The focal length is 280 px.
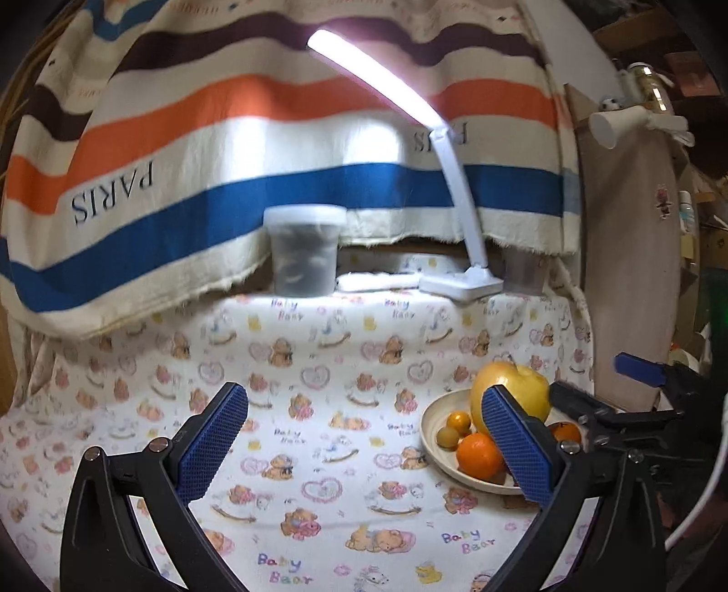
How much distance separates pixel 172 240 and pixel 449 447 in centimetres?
36.5

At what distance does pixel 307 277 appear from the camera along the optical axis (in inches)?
12.68

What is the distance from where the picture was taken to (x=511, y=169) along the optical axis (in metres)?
0.311

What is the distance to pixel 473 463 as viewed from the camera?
0.629ft

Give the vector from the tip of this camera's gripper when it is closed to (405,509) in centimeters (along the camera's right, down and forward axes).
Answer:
(3.5, 13.3, 5.1)

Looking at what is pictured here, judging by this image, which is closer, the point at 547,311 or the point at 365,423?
the point at 365,423

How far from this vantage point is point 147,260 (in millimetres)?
235

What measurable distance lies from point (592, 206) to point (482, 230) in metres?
0.240

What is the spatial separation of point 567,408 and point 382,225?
0.981ft

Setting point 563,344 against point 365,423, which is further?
point 563,344

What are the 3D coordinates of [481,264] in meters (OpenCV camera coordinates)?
(0.186, -0.062, 0.409)

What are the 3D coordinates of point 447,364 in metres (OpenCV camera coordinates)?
(0.113, 0.080, 0.354)

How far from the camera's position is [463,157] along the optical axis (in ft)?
1.123

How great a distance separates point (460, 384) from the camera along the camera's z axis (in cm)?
35.9

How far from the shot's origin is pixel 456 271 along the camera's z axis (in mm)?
465

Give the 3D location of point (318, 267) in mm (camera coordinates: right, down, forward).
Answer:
(-51, -43, 324)

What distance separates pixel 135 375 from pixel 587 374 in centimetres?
70.1

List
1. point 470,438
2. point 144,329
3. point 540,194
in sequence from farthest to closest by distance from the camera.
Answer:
1. point 540,194
2. point 144,329
3. point 470,438

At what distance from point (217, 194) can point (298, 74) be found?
23.0 cm

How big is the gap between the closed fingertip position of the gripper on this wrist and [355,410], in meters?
0.221

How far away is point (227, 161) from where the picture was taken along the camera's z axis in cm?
25.0

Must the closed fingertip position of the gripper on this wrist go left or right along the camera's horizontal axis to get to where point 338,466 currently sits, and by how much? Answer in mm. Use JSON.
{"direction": "left", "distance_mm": 23}

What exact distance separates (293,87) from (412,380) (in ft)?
1.447

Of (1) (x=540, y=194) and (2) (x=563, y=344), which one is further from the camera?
(2) (x=563, y=344)

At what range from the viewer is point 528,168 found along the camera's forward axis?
301mm

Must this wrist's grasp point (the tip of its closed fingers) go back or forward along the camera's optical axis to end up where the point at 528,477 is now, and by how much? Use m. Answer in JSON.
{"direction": "back", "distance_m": 0.067}

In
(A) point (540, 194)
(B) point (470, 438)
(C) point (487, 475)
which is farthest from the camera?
(A) point (540, 194)
